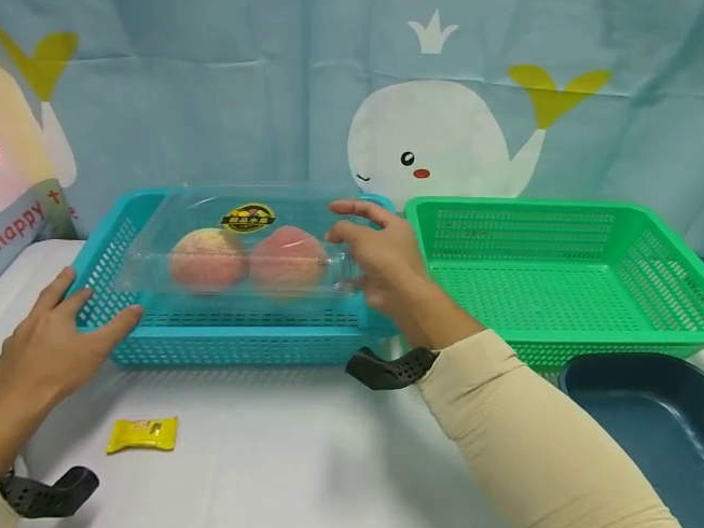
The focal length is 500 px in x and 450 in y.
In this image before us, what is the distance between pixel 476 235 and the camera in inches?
27.51

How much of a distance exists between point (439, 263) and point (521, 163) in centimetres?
18.9

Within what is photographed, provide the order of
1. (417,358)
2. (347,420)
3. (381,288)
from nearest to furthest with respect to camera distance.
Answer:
(417,358), (381,288), (347,420)

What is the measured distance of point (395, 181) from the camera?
65.6 centimetres

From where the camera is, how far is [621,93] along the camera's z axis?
1.854 ft

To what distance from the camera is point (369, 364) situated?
37.2cm

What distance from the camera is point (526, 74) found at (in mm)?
548

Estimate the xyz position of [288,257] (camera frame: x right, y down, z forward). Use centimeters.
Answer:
(-6.0, -0.7, 48.3)

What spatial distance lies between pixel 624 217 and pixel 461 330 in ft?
1.418

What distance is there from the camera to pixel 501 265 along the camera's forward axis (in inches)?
28.46

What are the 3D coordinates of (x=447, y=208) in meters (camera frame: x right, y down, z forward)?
(0.130, -0.084, 0.670)

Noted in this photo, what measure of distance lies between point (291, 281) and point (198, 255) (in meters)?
0.092

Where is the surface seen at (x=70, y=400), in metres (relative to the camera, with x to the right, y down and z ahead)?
(-0.281, 0.150, 0.530)

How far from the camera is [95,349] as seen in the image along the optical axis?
0.441 metres

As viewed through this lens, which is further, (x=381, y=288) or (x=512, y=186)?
(x=512, y=186)

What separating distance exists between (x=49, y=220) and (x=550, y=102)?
71.0 cm

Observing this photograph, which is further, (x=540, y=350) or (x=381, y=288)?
(x=540, y=350)

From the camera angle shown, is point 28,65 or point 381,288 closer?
point 381,288

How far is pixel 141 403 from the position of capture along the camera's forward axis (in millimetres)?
535

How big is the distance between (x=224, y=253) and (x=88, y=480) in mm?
223

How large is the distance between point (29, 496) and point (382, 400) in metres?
0.304

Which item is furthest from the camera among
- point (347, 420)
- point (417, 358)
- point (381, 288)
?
point (347, 420)

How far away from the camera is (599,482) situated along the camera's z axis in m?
0.310
